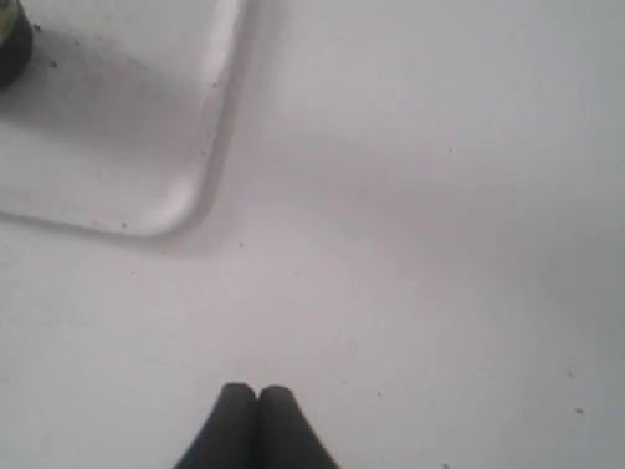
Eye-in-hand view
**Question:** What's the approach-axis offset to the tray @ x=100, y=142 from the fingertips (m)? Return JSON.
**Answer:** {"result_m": 0.241}

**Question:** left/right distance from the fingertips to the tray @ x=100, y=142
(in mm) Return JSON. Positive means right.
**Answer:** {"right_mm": -83}

